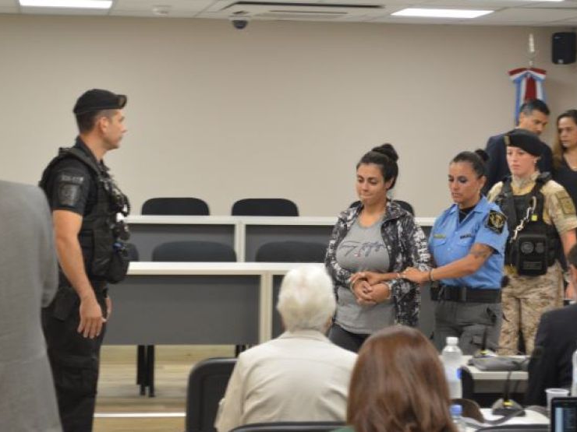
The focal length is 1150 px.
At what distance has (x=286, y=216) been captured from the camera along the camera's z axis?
971 centimetres

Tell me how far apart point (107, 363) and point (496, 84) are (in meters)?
5.92

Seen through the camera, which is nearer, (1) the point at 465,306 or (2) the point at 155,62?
(1) the point at 465,306

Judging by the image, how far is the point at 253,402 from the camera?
11.2 feet

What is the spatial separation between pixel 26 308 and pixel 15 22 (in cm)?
897

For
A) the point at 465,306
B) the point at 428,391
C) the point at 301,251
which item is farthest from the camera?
the point at 301,251

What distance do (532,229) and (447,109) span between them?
6539 mm

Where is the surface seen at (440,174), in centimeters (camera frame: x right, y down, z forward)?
(168, -46, 1261)

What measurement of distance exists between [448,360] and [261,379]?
3.38ft

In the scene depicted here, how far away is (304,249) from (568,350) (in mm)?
4082

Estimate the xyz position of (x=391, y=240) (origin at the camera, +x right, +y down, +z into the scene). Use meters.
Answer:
(0.49, 0.12, 5.38)

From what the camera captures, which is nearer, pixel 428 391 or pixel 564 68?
pixel 428 391

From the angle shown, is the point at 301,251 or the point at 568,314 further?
the point at 301,251

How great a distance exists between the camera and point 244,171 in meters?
12.4

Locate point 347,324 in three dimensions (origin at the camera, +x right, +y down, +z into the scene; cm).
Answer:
(28, 52, 543)

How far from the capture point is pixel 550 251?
6123 millimetres

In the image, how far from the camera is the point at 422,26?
12.5 metres

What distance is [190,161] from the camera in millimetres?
12331

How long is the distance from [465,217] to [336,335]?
87cm

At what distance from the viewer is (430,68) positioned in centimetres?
1252

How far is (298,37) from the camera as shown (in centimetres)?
1234

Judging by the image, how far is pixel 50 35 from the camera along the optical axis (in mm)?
11987

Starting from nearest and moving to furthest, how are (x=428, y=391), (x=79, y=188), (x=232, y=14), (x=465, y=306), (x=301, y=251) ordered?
(x=428, y=391) < (x=79, y=188) < (x=465, y=306) < (x=301, y=251) < (x=232, y=14)
